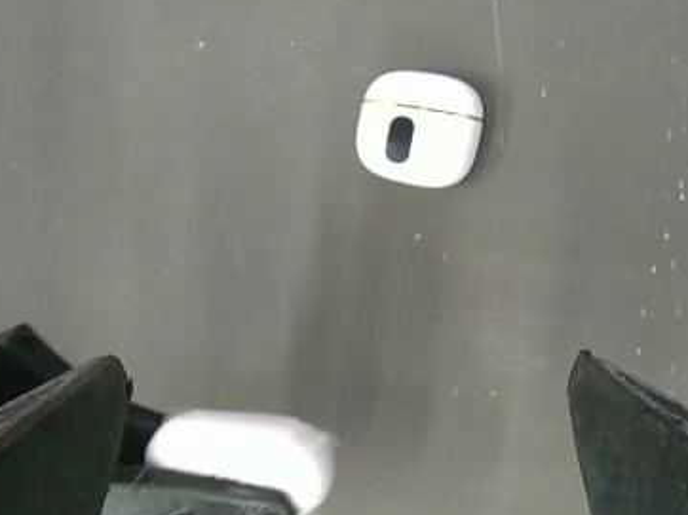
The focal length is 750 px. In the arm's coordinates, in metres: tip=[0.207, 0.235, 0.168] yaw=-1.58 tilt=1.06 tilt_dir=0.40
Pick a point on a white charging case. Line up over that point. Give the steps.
White charging case: pixel (419, 120)
Spot straight below the gripper: (597, 345)
Error right in the image ~ -0.061 m
Error up in the image ~ 0.087 m
Image right, in the arm's axes = (cos(yaw), sin(yaw)) = (cos(-1.58), sin(-1.58)) = (-0.009, -1.000)
Image up, in the arm's axes = (-sin(yaw), cos(yaw)) = (1.000, -0.009)
Move = error right * image right + error up * image up = -0.061 * (-0.009, -1.000) + 0.087 * (1.000, -0.009) = (0.088, 0.060) m
New position = tip + move = (0.207, 0.235) + (0.088, 0.060) = (0.295, 0.295) m
Length of the move = sqrt(0.088**2 + 0.060**2) = 0.107 m
Lined up before the move (within 0.02 m)? 0.107 >= 0.02, so no
